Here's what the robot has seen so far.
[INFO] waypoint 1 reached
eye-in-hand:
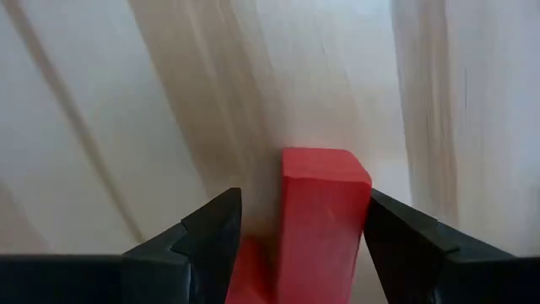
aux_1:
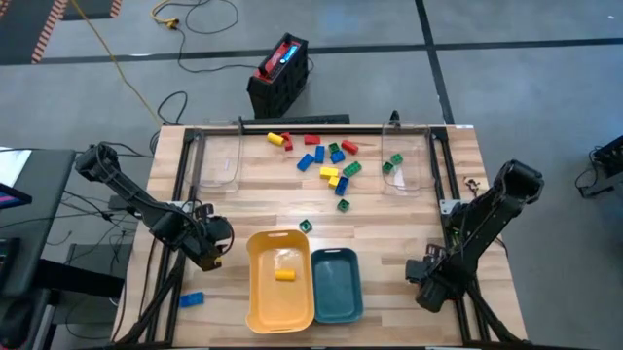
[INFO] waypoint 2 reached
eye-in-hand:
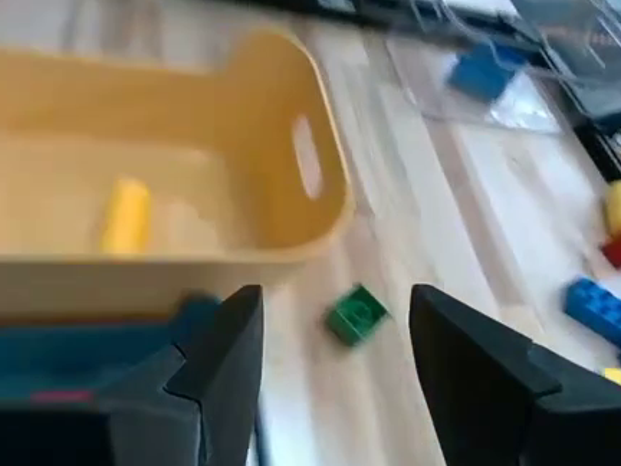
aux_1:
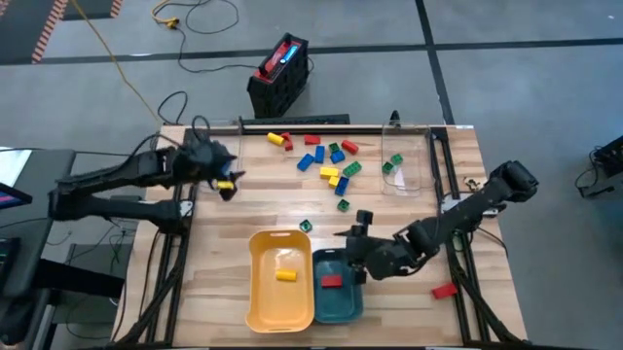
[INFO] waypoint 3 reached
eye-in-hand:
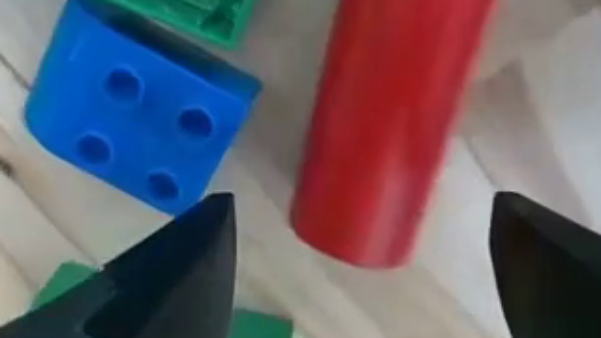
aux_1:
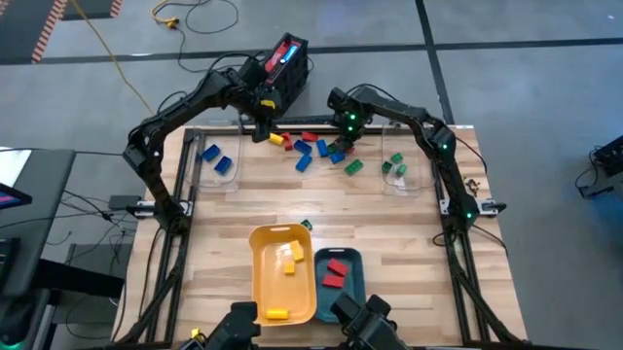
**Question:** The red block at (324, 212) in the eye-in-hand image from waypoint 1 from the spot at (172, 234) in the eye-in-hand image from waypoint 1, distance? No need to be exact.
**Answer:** About 5 cm, straight-line.

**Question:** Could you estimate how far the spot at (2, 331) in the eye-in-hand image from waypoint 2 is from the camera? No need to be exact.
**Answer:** 22 cm or so.

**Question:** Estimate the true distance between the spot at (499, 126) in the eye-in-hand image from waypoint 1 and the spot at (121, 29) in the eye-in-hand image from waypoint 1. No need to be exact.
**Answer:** About 15 cm, straight-line.

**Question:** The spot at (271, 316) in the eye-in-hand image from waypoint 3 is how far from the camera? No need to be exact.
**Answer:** 16 cm or so.

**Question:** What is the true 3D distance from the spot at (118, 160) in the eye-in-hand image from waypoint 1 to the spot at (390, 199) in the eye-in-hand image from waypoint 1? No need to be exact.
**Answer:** About 11 cm, straight-line.

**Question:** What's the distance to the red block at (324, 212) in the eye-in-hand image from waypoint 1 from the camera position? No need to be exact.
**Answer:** 9 cm or so.

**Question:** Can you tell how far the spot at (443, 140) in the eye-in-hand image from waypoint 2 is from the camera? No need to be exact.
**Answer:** 50 cm.

